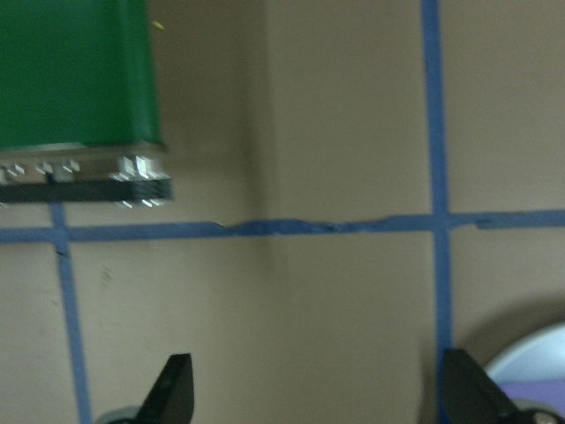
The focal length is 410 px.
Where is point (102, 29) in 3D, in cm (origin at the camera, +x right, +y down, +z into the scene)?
(-8.7, -8.6, 19.4)

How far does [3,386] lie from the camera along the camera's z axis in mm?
293

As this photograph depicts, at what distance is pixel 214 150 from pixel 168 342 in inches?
5.22

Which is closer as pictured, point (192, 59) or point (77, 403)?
point (192, 59)

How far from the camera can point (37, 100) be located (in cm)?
20.1

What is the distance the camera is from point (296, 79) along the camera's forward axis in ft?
0.81

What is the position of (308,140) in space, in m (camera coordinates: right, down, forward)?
(0.014, -0.043, 0.251)

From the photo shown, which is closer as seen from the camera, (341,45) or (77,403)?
(341,45)

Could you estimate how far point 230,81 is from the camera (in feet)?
0.82

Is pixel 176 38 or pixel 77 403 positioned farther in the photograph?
pixel 77 403

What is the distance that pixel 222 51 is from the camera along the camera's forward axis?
9.85 inches

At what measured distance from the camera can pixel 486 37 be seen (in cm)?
23.5

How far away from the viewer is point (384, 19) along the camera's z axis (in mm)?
239

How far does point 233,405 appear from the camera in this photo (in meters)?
0.28

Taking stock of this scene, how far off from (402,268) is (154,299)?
0.16 metres

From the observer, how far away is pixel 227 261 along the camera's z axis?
265 mm

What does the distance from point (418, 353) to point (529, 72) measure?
0.18m

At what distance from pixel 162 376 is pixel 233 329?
0.14m

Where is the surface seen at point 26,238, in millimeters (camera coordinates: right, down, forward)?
(-177, 18, 278)

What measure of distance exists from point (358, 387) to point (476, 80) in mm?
204

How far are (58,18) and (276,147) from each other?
130 millimetres
